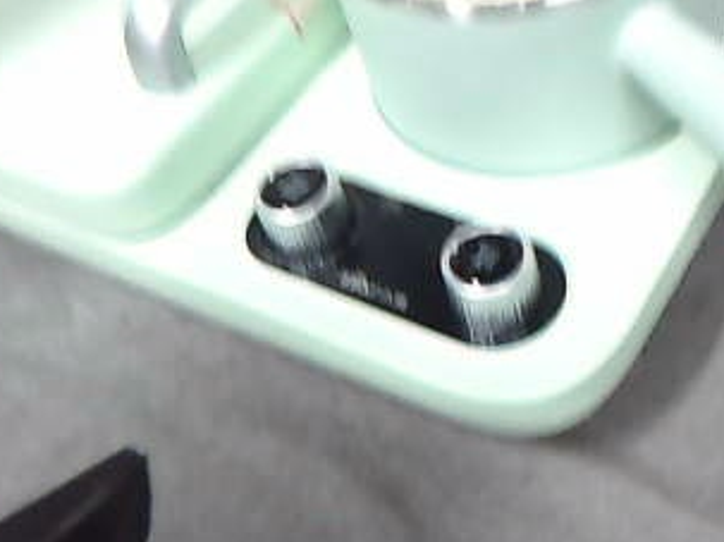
Where in the image do you see a black control panel, and how far from the camera (in centimetres)?
(402, 251), 40.1 cm

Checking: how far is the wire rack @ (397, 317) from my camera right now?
not in the image

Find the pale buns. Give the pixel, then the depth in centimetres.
not in the image

